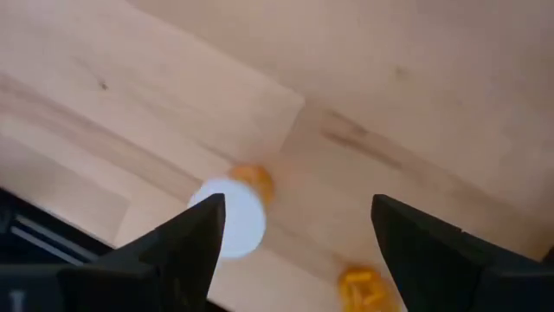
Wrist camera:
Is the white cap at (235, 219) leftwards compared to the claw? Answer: Yes.
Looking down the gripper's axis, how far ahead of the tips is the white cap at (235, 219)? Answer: Around 0.044 meters to go.
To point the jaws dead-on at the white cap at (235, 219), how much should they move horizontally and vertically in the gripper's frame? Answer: It's 0.034 meters left and 0.036 meters down.
